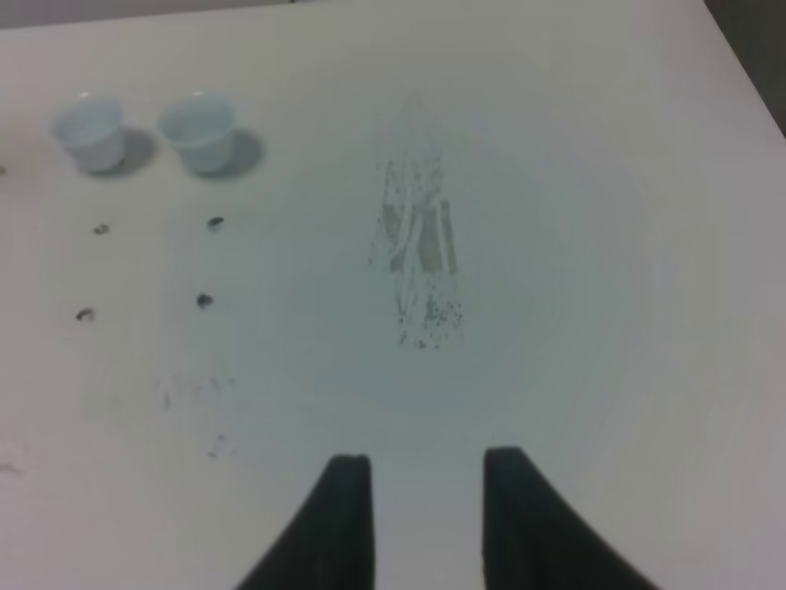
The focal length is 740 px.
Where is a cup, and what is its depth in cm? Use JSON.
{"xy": [198, 123], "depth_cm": 52.4}
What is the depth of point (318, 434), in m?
0.395
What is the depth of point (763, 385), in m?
0.404
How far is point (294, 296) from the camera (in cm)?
45.7
